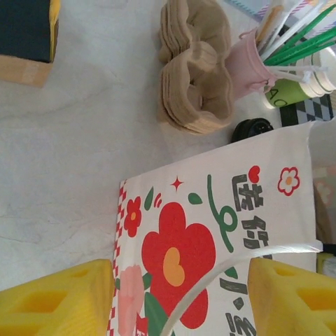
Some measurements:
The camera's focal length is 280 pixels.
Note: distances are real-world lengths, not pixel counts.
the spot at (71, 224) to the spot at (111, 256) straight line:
6.5 cm
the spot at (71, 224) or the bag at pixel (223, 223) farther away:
the spot at (71, 224)
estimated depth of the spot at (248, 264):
16.8 cm
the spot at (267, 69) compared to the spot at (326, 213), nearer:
the spot at (326, 213)
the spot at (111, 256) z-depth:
34.6 cm
